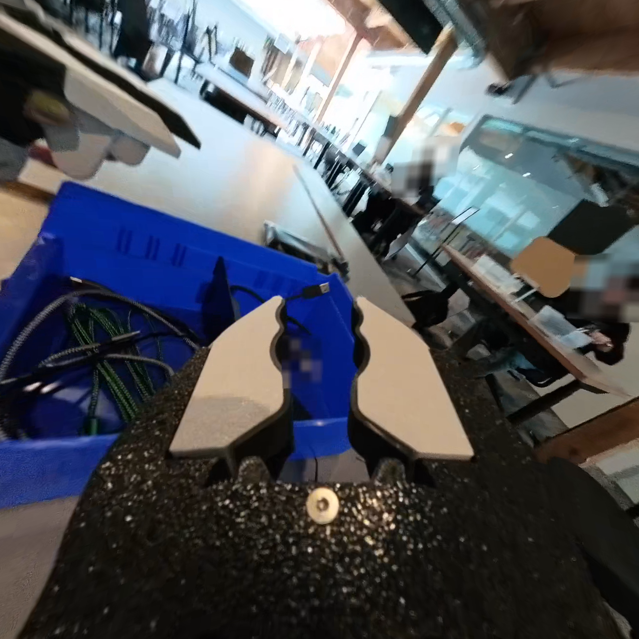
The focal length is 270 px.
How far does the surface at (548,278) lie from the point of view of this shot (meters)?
Looks like 1.481 meters.

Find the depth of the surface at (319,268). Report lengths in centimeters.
Depth: 56.3 centimeters.

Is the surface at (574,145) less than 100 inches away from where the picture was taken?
nope

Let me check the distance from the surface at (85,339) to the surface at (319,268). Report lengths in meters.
The distance is about 0.412 meters.

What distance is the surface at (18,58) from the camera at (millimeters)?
128 millimeters, roughly.

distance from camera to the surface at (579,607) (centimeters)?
Somewhere near 4.1 centimeters.

